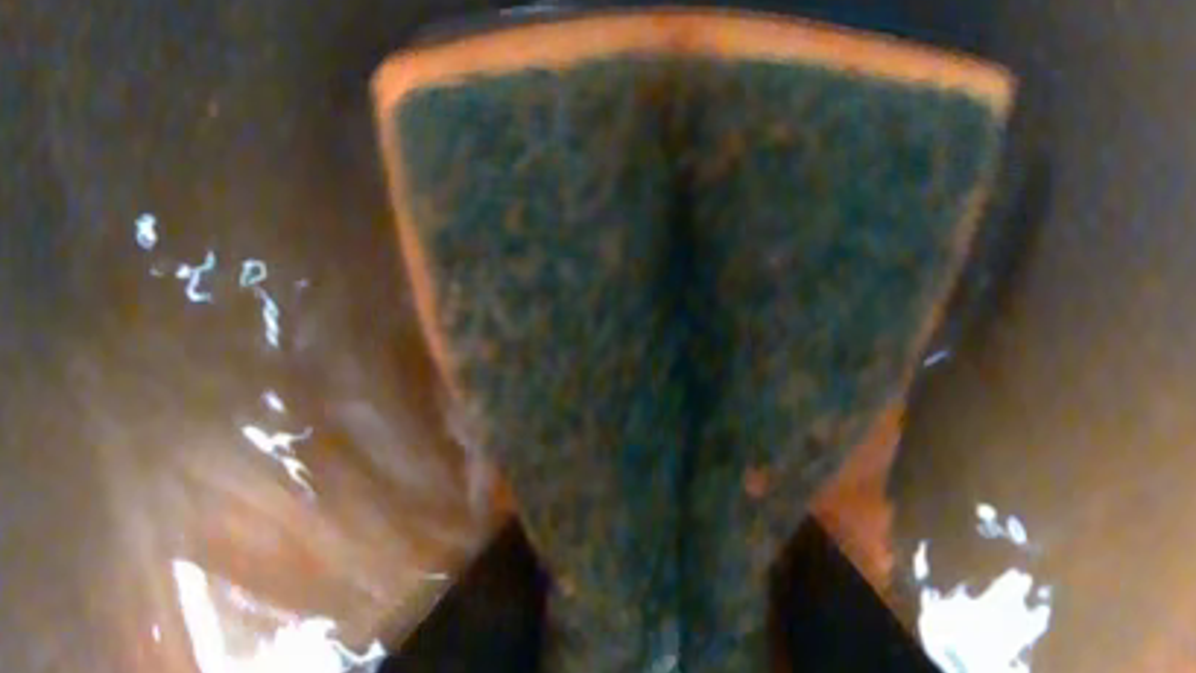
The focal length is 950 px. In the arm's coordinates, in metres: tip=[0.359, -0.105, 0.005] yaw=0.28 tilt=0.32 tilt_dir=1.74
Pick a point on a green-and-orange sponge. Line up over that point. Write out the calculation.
Green-and-orange sponge: at (697, 285)
Where the gripper would land: (650, 560)
Error right in the picture ~ 0.003 m
Error up in the picture ~ 0.029 m
Picture right, in the arm's axes = (cos(yaw), sin(yaw)) = (cos(0.28), sin(0.28)) = (0.961, 0.276)
Picture up, in the arm's axes = (-sin(yaw), cos(yaw)) = (-0.276, 0.961)
Move = error right * picture right + error up * picture up = 0.003 * (0.961, 0.276) + 0.029 * (-0.276, 0.961) = (-0.005, 0.029) m
New position = tip + move = (0.359, -0.105) + (-0.005, 0.029) = (0.354, -0.076) m
Distance to move = sqrt((-0.005)**2 + 0.029**2) = 0.029 m
Lined up before the move (within 0.02 m)? 0.029 >= 0.02, so no
